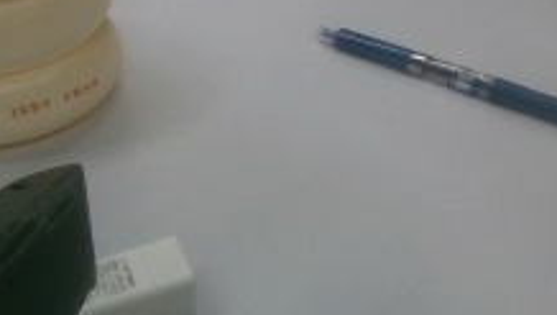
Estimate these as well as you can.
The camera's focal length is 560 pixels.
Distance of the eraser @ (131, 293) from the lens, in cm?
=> About 15.8 cm.
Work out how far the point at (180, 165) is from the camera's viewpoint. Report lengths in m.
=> Around 0.227 m.
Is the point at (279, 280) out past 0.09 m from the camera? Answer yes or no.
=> yes
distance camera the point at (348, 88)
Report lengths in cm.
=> 27.7 cm.
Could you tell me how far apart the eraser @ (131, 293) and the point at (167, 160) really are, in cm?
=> I'd say 8.0 cm.
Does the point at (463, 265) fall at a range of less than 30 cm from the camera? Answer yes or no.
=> yes
